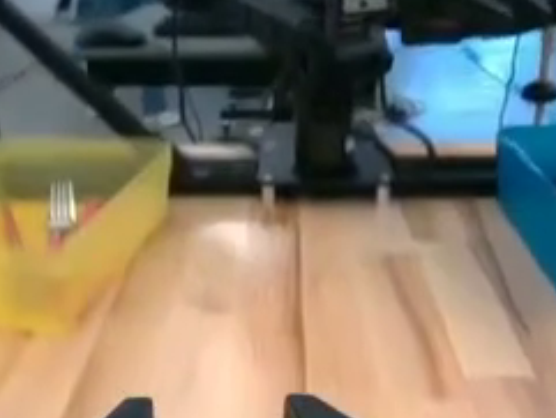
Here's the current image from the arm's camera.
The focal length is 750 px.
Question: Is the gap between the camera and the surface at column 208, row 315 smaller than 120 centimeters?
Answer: yep

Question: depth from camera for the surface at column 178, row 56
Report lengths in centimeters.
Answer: 119.9 centimeters from the camera.

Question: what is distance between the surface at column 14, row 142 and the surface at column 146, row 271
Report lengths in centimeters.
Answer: Straight line: 23.7 centimeters.

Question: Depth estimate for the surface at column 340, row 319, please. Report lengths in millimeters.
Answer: Looks like 517 millimeters.

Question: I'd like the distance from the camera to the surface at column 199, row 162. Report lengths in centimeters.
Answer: Approximately 77.0 centimeters.

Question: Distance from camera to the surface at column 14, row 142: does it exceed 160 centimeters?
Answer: nope

